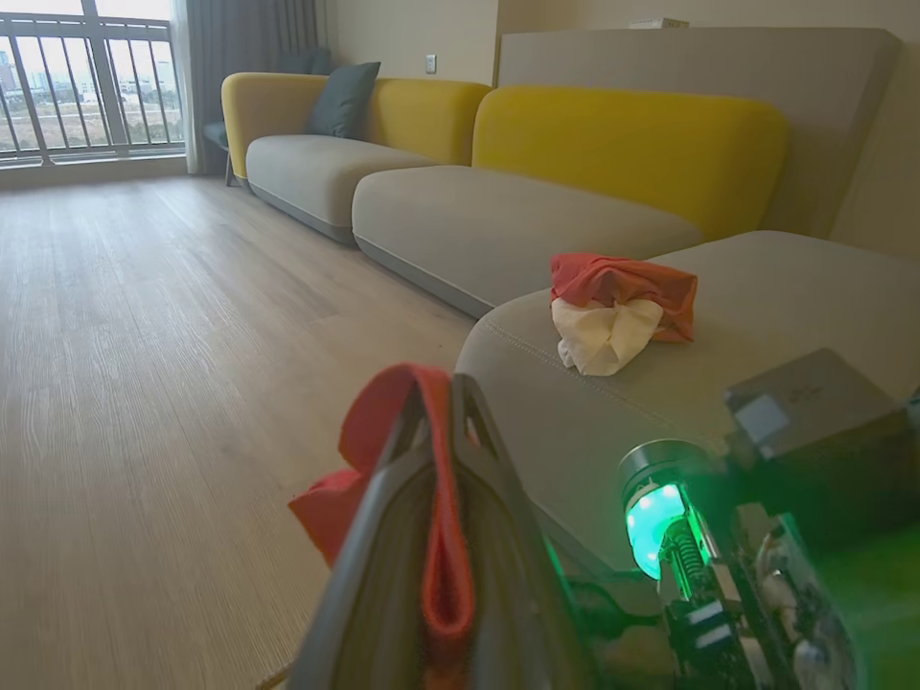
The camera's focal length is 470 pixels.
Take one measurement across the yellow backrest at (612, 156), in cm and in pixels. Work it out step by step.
Physical size ≈ 111.7 cm
Edges: (474, 140), (776, 175)
Size in the image = √((776 - 474)² + (175 - 140)²) = 304 px
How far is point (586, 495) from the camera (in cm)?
62.0
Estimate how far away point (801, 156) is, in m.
1.454
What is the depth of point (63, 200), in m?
2.513
